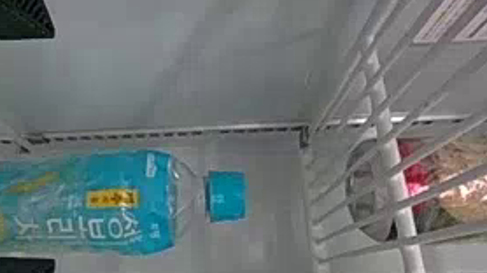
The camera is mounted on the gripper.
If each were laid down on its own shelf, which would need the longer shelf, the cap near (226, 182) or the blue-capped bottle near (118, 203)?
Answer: the blue-capped bottle
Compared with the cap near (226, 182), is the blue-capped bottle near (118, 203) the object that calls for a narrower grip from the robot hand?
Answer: no
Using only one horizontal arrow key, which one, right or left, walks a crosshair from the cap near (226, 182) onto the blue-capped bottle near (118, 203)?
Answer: left
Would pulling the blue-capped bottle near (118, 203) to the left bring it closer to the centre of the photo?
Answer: no
